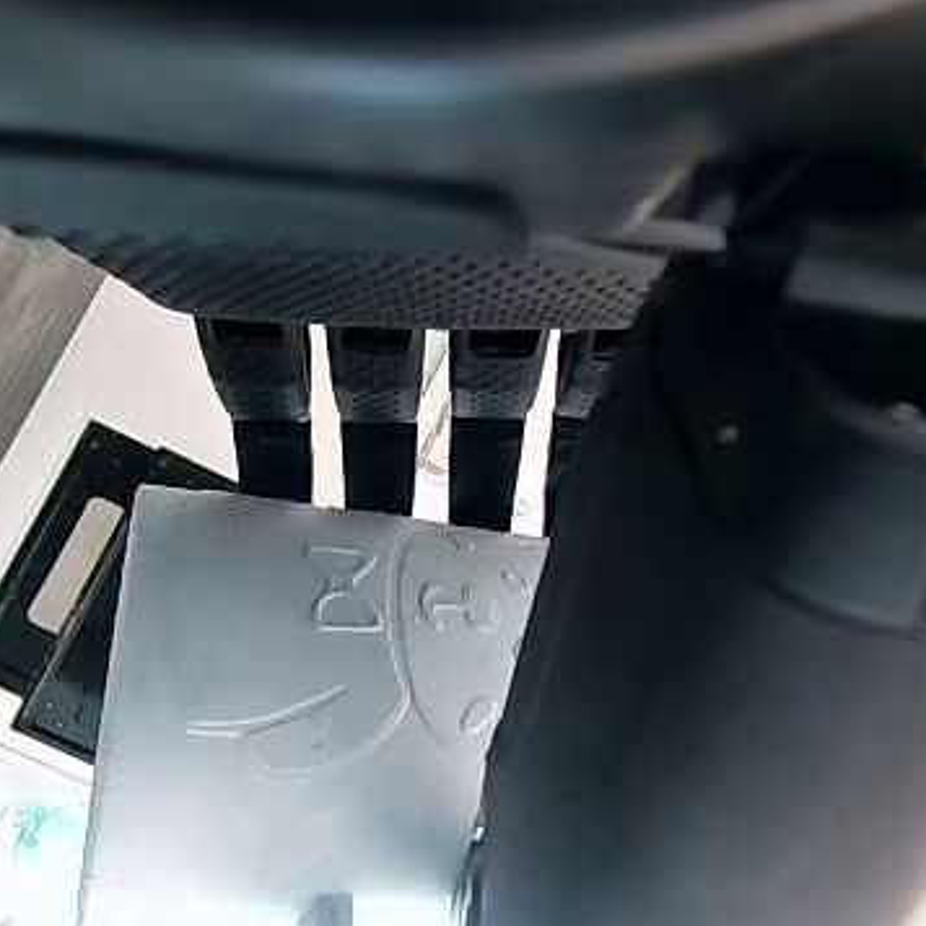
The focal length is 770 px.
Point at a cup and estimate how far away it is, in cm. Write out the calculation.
Pixel: (271, 722)
Edge pixels: (281, 918), (340, 510)
Apparent size = sqrt((340 - 281)^2 + (918 - 510)^2) = 412 px
Real size: about 5.9 cm
Depth = focal length * real size / apparent size = 770 * 5.9 / 412 = 11.0 cm
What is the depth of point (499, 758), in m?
0.070
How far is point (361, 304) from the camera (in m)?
0.082
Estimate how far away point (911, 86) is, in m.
0.043
